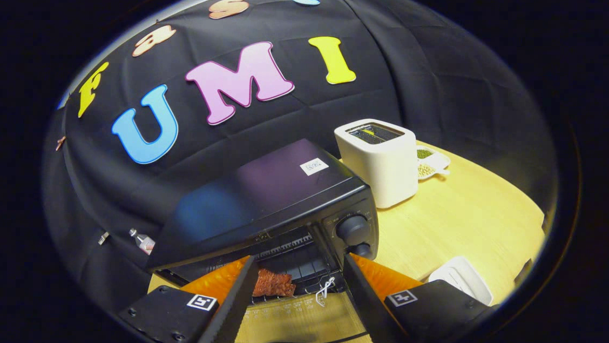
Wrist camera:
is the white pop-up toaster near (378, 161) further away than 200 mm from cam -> Yep.
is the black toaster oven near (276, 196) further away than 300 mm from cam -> Nope.
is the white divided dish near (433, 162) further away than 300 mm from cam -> Yep.
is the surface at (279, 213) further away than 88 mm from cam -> Yep.
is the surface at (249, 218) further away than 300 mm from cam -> Nope.
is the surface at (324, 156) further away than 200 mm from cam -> Yep.
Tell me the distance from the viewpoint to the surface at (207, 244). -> Roughly 149 mm.
